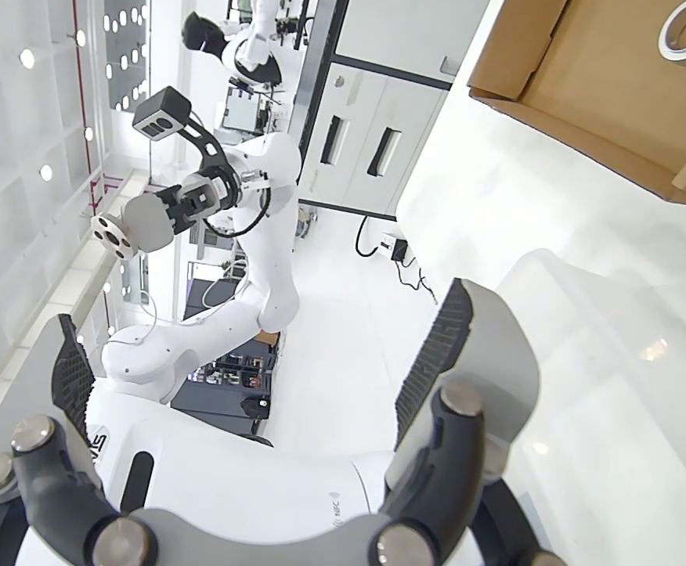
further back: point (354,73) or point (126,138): Point (126,138)
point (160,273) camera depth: 6.0m
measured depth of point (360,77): 0.9m
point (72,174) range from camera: 5.7m
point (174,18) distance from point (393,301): 6.0m
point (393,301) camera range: 2.6m
